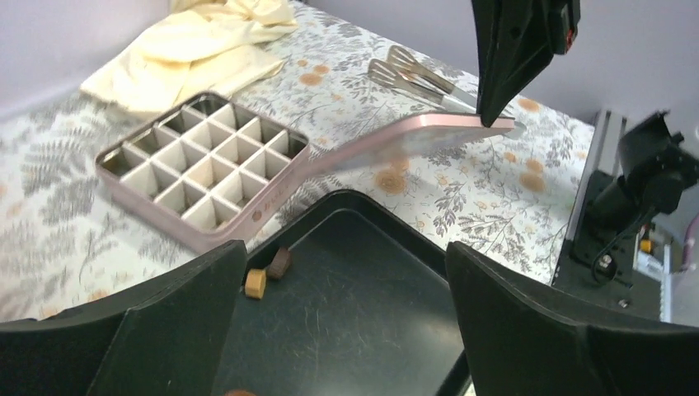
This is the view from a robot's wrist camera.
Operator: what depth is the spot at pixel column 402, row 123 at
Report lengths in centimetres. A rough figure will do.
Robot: 27 cm
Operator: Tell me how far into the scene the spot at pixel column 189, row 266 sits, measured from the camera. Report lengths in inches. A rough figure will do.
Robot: 4 in
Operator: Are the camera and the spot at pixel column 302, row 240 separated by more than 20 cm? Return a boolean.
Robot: true
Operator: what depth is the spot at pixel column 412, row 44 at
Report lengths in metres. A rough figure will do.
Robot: 0.80 m
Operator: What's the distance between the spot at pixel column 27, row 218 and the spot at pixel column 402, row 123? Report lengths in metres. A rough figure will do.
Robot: 0.42 m
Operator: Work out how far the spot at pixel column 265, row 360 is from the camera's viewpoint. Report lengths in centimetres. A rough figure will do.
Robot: 32 cm
